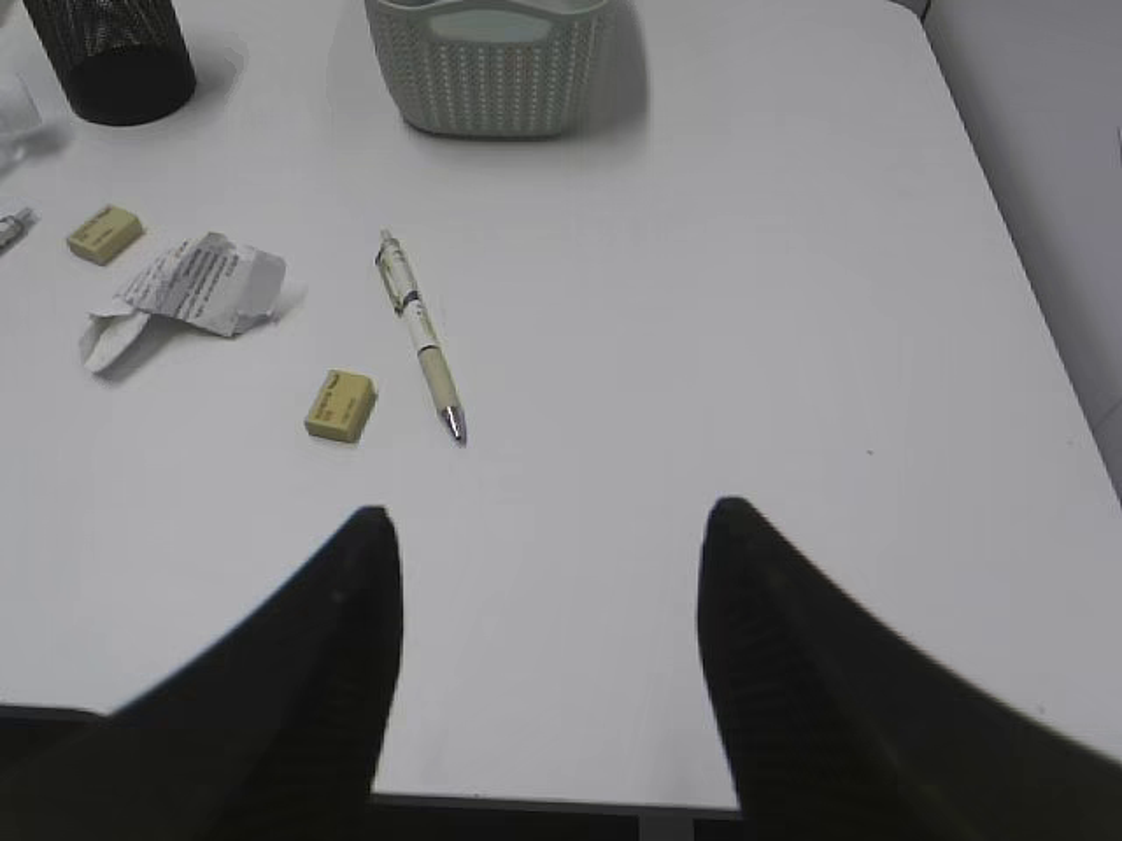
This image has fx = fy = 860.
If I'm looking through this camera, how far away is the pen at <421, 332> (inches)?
The camera is 17.0 in from the pen at <421, 332>.
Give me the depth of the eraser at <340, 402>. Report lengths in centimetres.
It's about 40.0 cm away.
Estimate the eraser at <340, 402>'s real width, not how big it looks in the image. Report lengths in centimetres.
It's about 2.5 cm across.
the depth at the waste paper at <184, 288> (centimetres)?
The camera is 41.8 cm from the waste paper at <184, 288>.
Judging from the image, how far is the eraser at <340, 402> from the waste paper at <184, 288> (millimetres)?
99 mm or so.
